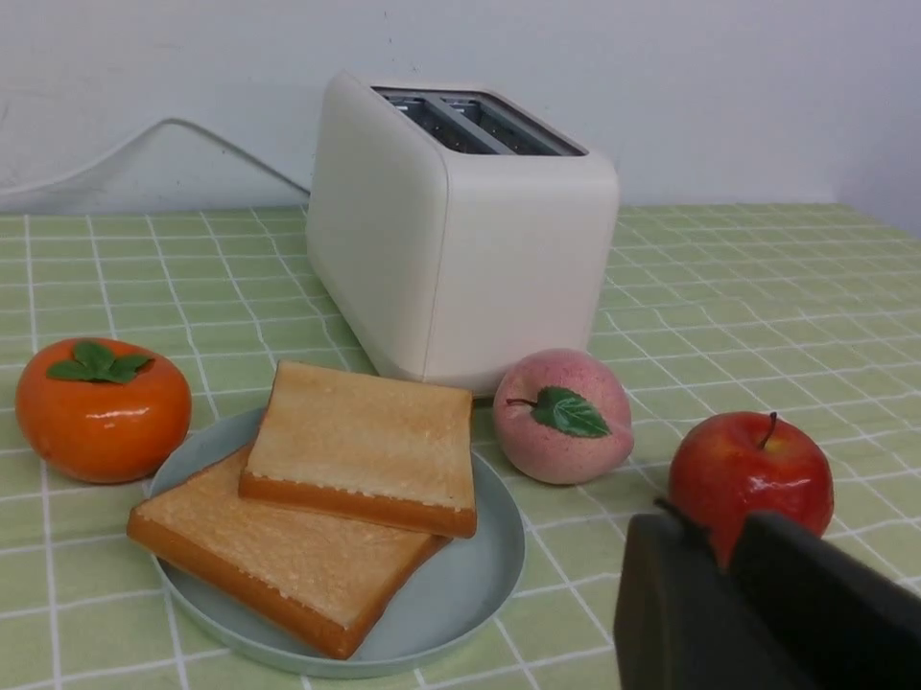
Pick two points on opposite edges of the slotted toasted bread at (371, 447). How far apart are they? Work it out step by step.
Actual size ~ 10.7 cm
Endpoints: (260, 428), (471, 465)
Apparent size = sqrt((471 - 260)**2 + (465 - 428)**2) = 214 px
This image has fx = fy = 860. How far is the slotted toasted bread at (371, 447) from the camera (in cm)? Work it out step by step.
Depth = focal length * actual size / apparent size = 860 * 10.7 / 214 = 43.0 cm
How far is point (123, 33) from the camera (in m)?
0.690
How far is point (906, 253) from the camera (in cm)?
102.5
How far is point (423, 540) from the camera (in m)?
0.403
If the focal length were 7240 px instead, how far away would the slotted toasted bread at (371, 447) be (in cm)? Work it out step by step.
Depth = focal length * actual size / apparent size = 7240 * 10.7 / 214 = 362.0 cm
